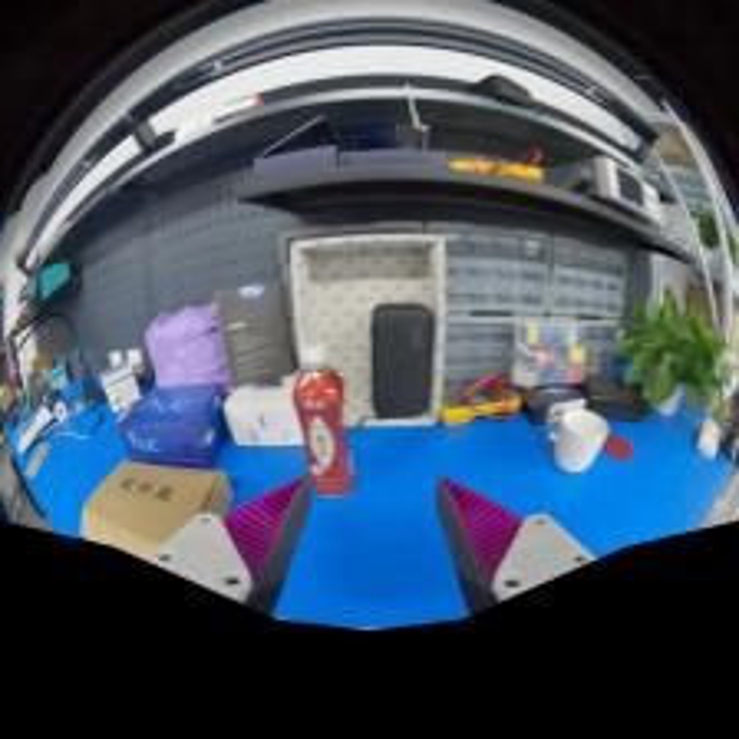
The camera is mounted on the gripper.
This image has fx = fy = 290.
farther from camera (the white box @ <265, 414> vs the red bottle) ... white box
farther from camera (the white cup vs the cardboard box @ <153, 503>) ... white cup
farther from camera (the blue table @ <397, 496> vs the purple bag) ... purple bag
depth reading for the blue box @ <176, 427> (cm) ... 38
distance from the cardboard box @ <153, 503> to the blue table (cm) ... 35
